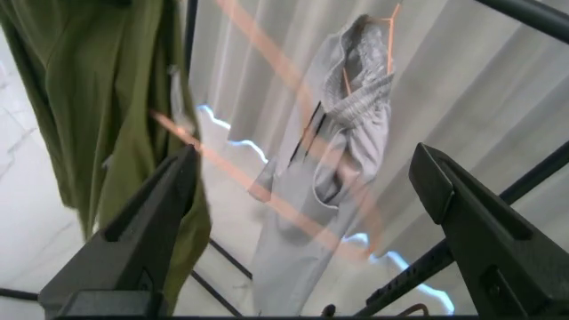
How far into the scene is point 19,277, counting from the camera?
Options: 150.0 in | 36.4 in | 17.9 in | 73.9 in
36.4 in
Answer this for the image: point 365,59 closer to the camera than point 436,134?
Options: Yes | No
Yes
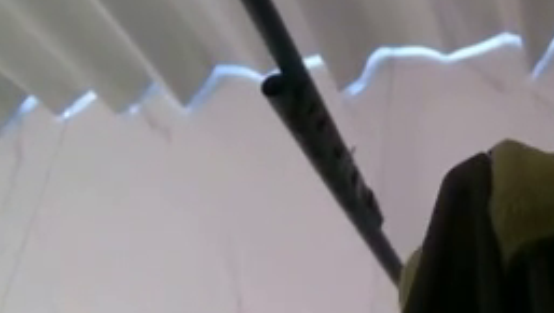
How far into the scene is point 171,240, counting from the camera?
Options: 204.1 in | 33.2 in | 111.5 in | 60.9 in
60.9 in
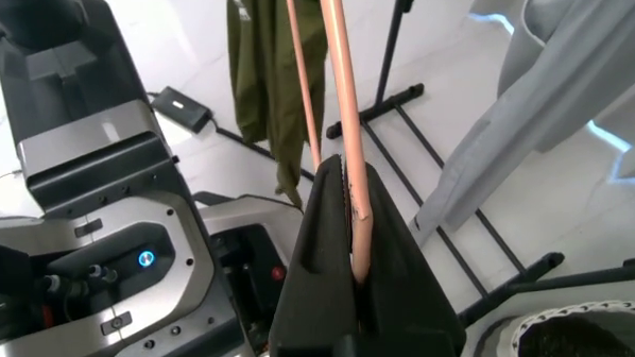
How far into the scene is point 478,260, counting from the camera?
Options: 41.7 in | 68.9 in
41.7 in
